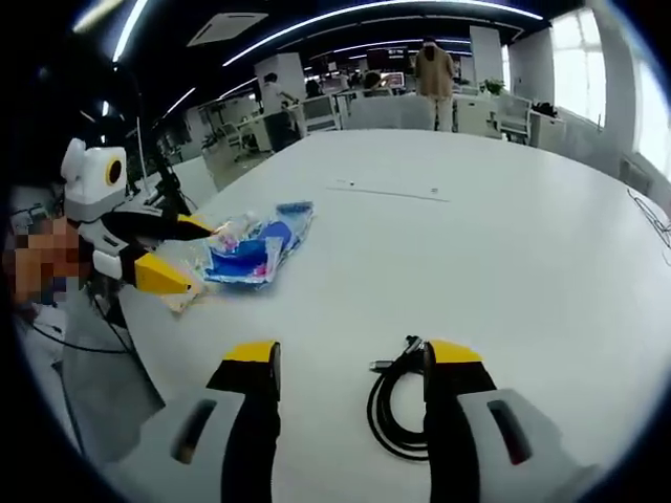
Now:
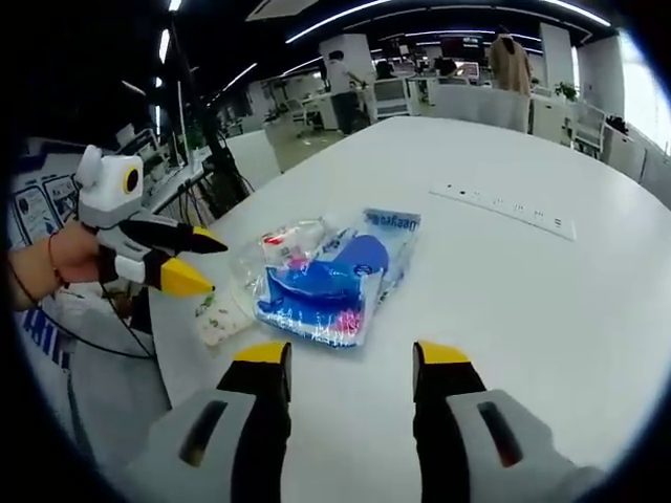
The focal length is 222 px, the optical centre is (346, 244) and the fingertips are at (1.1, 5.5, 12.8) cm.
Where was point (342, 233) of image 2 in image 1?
[261, 223]
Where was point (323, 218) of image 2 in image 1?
[246, 214]
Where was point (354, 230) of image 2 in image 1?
[269, 220]
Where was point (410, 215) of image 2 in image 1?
[305, 202]
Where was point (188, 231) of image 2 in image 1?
[172, 219]
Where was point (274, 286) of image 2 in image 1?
[215, 258]
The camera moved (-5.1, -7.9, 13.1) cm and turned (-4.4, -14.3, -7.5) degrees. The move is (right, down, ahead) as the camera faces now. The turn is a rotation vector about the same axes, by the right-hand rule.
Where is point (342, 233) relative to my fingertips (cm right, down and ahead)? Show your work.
Same point in image 1: (261, 223)
Lens distortion: small
Corrected for the turn = (261, 223) rotated by (4.4, 14.3, 7.5) degrees = (324, 200)
Parallax in y = 200 − 233 = -33 px
Pixels from centre = 200 − 244 = -44 px
Depth = (focal length × move down − pixels from centre × move ahead) / parallax = (222 × (-7.9) − (-44) × 13.1) / (-33) = (-1753.8 − (-576.4)) / (-33) = -1177.4 / (-33) = 35.7 cm
Right of the camera ≈ -0.7 cm
Down from the camera ≈ -1.9 cm
From the fingertips = (right, down, depth) − fingertips = (-0.7, -1.9, 35.7) − (1.1, 5.5, 12.8) = (-1.8, -7.4, 22.9) cm
If I closed now, would that point be between the fingertips? no
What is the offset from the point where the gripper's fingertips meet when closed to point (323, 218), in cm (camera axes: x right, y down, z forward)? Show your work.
Same point in image 1: (246, 214)
Lens distortion: too large to triangulate
Depth ≈ 33.3 cm
Right of the camera = (x − centre x) × depth / focal length = (323 − 346) × 33.3 / 222 = -3.4 cm
Down from the camera = (y − centre y) × depth / focal length = (218 − 244) × 33.3 / 222 = -3.9 cm
From the fingertips = (right, down, depth) − fingertips = (-3.4, -3.9, 33.3) − (1.1, 5.5, 12.8) = (-4.5, -9.4, 20.5) cm
If I closed now, would that point be between the fingertips? no
